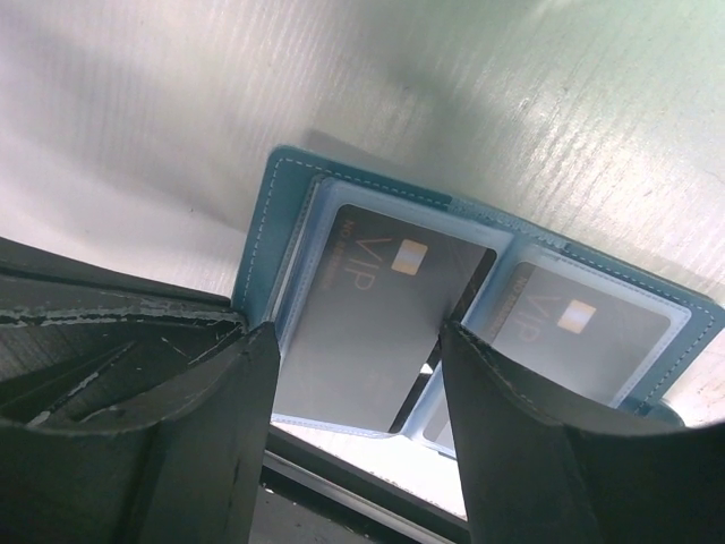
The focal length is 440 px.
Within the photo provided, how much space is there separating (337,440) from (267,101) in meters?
0.144

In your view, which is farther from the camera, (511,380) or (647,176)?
(647,176)

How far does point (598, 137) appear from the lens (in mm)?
133

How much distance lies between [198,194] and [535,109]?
0.119 m

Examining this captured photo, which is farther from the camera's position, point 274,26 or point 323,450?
point 323,450

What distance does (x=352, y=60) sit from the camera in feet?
0.448

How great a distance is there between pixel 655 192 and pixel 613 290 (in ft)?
0.108

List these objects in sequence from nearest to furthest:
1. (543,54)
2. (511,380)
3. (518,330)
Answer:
(511,380), (543,54), (518,330)

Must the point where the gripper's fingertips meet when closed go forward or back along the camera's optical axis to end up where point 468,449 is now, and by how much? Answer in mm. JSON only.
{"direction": "back", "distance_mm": 40}

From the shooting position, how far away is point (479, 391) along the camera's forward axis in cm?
9.9

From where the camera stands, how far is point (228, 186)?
16.1 cm

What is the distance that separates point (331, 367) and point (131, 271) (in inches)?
3.79

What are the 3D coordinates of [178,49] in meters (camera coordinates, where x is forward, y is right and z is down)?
(0.144, -0.061, -0.075)

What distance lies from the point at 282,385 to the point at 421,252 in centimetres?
7.1

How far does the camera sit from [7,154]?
0.173 meters

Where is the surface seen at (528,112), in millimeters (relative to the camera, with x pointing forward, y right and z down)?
(133, 50, -50)

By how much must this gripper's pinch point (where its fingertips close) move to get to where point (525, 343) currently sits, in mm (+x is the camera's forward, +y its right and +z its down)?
(5, 58, 6)

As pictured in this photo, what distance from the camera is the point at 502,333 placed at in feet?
0.505

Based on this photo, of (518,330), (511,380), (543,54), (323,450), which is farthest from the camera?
(323,450)

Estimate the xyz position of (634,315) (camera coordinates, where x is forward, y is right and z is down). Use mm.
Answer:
(145, 90, 12)

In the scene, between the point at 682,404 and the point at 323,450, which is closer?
the point at 682,404

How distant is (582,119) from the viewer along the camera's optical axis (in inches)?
5.17

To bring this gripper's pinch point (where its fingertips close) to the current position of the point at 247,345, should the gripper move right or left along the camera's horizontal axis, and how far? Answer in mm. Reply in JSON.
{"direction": "left", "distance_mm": 29}

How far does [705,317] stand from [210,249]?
0.581 feet

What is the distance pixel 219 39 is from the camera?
0.141m

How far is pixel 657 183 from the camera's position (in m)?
0.134

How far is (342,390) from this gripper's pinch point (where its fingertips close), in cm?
2.8
